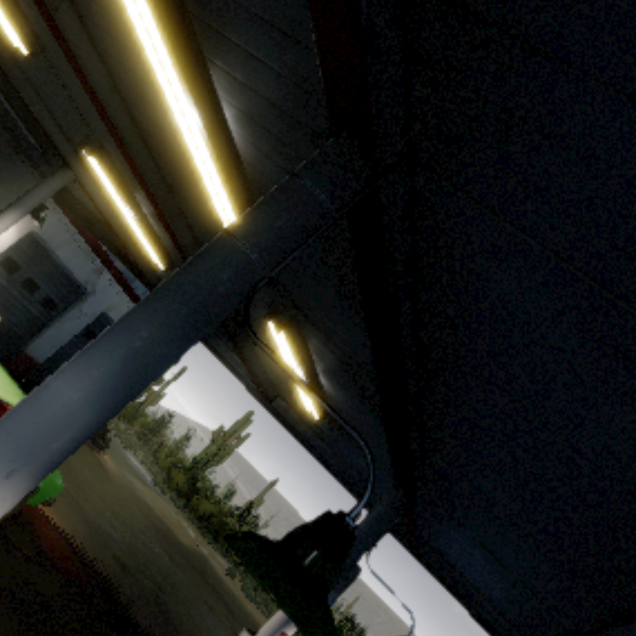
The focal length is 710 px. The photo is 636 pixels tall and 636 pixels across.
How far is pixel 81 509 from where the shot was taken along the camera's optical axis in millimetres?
16015

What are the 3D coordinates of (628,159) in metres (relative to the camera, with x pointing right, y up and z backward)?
(0.96, 0.49, -2.15)

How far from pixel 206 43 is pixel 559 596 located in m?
6.19

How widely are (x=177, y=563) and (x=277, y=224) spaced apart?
72.1 ft

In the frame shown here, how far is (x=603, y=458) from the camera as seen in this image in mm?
3968

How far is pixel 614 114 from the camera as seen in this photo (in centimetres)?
205

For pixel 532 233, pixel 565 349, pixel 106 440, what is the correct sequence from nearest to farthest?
pixel 532 233
pixel 565 349
pixel 106 440

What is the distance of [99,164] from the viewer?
9.37m

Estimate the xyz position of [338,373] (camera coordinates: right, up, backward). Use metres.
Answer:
(0.23, -0.57, -7.79)

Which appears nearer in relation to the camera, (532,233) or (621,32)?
(621,32)

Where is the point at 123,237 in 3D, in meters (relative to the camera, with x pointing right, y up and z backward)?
(-3.59, 1.54, -13.24)

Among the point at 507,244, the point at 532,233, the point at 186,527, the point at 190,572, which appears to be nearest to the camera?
the point at 532,233

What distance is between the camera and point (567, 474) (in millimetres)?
4573

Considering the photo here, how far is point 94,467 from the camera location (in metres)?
22.7

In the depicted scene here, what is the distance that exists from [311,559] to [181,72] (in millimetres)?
3128

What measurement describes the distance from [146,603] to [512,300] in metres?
13.1

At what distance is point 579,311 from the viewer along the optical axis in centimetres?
303

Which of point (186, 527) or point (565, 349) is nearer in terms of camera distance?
point (565, 349)

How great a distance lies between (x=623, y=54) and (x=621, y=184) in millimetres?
498

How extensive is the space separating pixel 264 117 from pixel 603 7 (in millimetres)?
2601

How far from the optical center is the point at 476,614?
446 inches

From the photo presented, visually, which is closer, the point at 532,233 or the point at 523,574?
the point at 532,233

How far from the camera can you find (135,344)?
107 inches
